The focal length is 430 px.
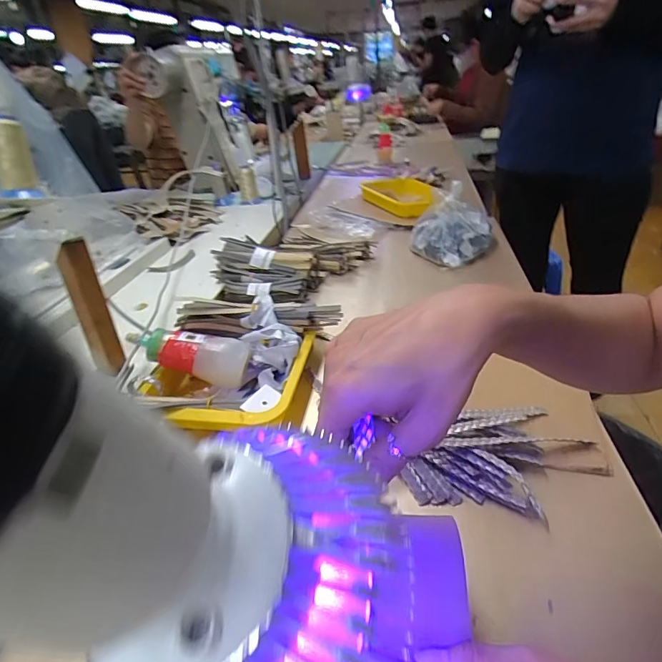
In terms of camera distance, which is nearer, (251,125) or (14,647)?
(14,647)

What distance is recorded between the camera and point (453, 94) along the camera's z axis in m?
2.393

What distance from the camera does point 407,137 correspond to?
2003mm

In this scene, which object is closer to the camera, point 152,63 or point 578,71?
point 578,71

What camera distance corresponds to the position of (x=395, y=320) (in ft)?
0.769

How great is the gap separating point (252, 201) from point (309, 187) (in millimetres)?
289

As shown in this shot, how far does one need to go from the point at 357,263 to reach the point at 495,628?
644mm

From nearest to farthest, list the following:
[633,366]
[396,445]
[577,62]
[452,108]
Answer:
[396,445], [633,366], [577,62], [452,108]

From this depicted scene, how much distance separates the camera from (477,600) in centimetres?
33.4

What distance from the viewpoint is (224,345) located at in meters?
0.557

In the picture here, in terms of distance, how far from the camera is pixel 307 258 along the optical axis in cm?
78.8

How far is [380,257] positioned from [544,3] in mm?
539

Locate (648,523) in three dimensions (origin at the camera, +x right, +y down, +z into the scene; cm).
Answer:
(27.6, 16.7, 37.0)

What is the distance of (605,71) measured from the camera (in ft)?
2.480

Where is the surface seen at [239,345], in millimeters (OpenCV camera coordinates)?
(-121, 19, 563)

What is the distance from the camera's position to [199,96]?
1271mm

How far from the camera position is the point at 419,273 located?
0.817 m

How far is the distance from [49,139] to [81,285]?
1.410 feet

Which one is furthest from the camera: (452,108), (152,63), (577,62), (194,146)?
(452,108)

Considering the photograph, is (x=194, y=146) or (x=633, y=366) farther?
(x=194, y=146)

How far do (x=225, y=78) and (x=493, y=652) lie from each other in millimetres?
1600

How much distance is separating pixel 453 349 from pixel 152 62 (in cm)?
130.7

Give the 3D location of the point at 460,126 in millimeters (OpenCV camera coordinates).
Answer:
(660, -1048, 2178)
